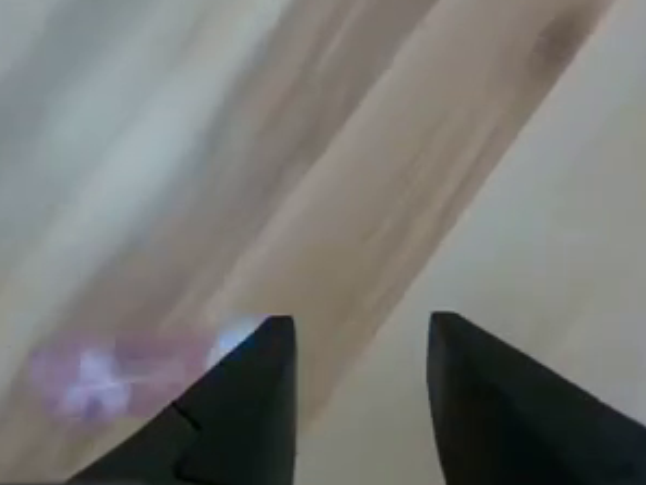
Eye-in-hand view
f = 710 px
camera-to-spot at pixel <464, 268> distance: 20 cm
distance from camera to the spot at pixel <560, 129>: 21 cm
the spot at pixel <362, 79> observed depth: 20 cm
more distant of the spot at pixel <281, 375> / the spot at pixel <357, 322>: the spot at pixel <357, 322>
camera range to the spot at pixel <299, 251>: 20 cm
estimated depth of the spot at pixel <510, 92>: 21 cm
